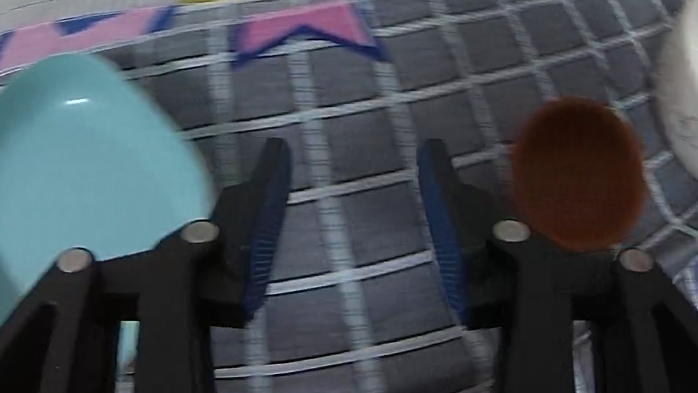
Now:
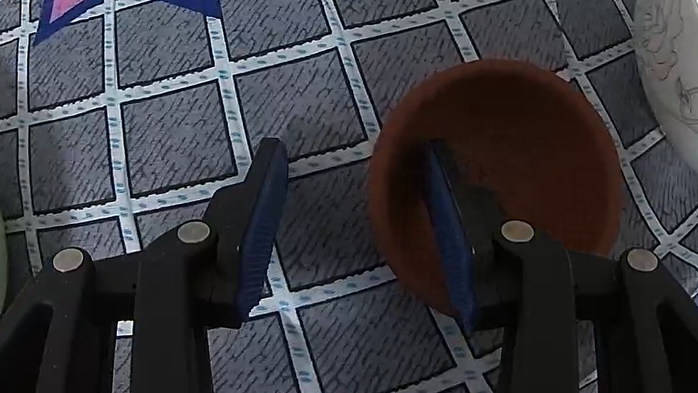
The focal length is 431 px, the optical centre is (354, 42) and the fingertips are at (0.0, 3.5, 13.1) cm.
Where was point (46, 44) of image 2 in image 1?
[243, 70]
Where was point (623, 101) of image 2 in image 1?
[646, 129]
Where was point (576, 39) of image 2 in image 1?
[618, 86]
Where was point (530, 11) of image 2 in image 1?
[590, 67]
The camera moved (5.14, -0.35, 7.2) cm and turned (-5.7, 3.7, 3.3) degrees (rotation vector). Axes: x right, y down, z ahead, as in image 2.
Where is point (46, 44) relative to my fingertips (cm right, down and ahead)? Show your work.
Same point in image 1: (243, 70)
Lens distortion: too large to triangulate
Depth by eye ≈ 14.1 cm
Right of the camera ≈ -12.4 cm
Down from the camera ≈ 0.1 cm
From the fingertips = (right, down, depth) - fingertips = (-12.4, 0.1, 14.1) - (0.0, 3.5, 13.1) = (-12.4, -3.4, 1.0) cm
Between the fingers? no
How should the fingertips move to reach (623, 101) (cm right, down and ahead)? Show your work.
Same point in image 1: (646, 129)
Lens distortion: too large to triangulate
Depth by eye ≈ 14.4 cm
Right of the camera ≈ 10.6 cm
Down from the camera ≈ 2.3 cm
From the fingertips = (right, down, depth) - fingertips = (10.6, 2.3, 14.4) - (0.0, 3.5, 13.1) = (10.6, -1.2, 1.3) cm
Between the fingers? no
